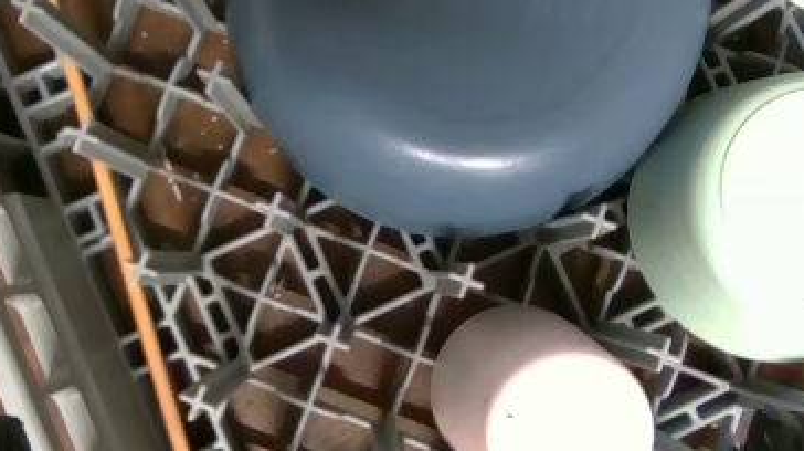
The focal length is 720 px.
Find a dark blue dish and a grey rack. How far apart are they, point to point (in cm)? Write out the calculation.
Dark blue dish: pixel (467, 7), depth ≈ 25.2 cm
Grey rack: pixel (3, 107), depth ≈ 33.6 cm
Offset across the image ≈ 20.8 cm
Depth offset = 33.6 − 25.2 = 8.4 cm
Total distance = √(offset across the image² + depth offset²) = √(20.8² + 8.4²) = 22.4 cm
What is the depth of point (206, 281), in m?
0.338
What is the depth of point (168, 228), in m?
0.345
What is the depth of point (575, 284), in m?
0.341
